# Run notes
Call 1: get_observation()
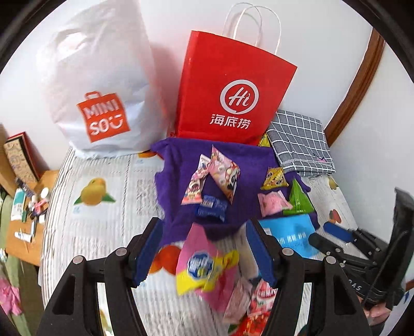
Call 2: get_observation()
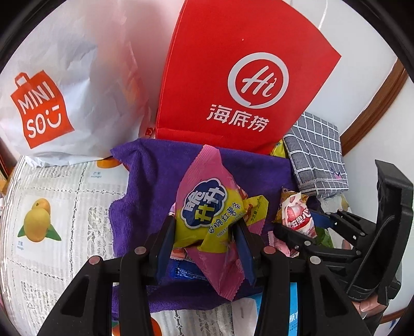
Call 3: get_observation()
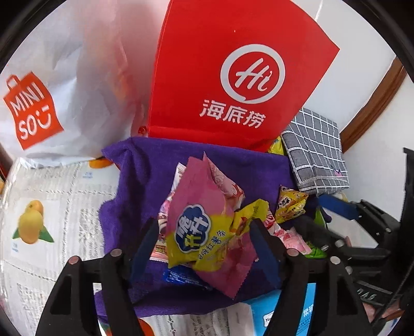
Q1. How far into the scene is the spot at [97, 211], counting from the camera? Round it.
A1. 0.16 m

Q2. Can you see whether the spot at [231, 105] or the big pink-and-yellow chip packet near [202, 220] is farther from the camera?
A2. The spot at [231, 105]

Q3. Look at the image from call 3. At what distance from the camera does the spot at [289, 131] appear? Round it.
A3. 0.28 m

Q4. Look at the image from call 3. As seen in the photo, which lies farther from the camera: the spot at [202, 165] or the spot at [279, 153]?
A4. The spot at [279, 153]

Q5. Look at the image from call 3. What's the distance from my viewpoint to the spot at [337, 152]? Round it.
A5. 0.38 m

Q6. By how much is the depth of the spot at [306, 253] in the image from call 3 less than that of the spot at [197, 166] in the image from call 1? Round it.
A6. 0.17 m

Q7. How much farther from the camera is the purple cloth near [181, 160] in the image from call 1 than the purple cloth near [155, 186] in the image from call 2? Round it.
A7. 0.14 m

